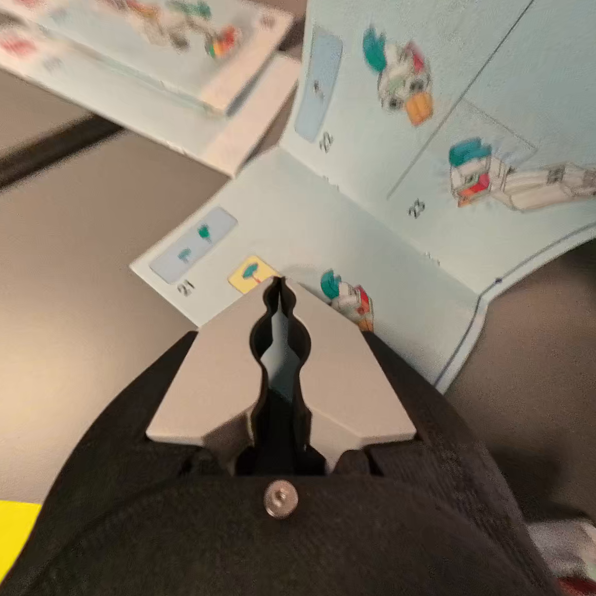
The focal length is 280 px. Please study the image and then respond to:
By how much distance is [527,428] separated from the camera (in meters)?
0.159

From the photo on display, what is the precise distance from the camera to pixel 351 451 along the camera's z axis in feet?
0.198

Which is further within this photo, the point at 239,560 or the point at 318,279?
the point at 318,279

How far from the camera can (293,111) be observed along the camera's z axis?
172mm

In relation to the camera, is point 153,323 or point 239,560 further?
point 153,323

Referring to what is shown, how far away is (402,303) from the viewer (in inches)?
6.60

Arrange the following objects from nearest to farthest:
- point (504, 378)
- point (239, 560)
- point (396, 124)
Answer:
1. point (239, 560)
2. point (396, 124)
3. point (504, 378)

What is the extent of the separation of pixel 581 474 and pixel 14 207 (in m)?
0.339

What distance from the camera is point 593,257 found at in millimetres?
215

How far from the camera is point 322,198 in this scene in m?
0.181

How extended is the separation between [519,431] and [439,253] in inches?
4.23

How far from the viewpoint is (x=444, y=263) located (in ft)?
0.583

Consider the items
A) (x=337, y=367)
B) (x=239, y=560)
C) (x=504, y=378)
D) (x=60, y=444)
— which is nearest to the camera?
(x=239, y=560)

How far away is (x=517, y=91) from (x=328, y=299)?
0.109m

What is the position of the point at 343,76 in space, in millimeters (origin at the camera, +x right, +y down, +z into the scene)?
(21, -104, 137)

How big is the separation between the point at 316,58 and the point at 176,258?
0.398 ft

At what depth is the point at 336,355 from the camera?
3.43 inches

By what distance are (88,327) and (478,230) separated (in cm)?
20.6

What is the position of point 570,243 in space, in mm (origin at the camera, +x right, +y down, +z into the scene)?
(123, -24, 135)

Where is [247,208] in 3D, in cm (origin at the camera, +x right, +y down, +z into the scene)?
(-3.1, -5.4, 17.2)

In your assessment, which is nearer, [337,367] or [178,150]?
[337,367]

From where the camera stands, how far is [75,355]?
0.128 metres
